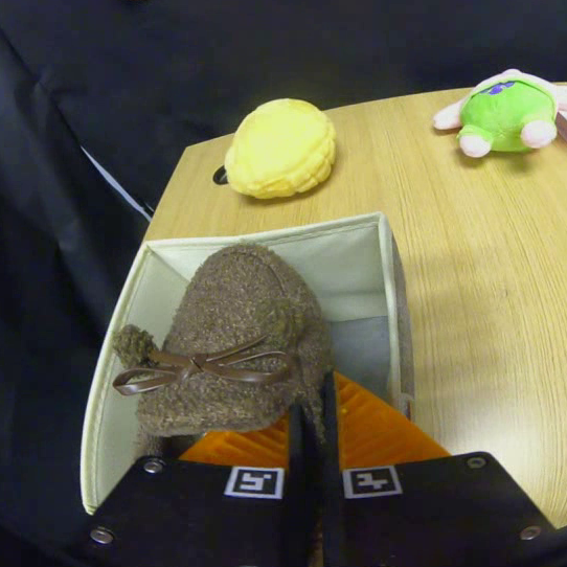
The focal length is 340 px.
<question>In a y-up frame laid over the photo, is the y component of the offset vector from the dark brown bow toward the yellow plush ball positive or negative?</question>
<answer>positive</answer>
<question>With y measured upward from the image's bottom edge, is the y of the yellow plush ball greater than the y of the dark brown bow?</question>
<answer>yes</answer>
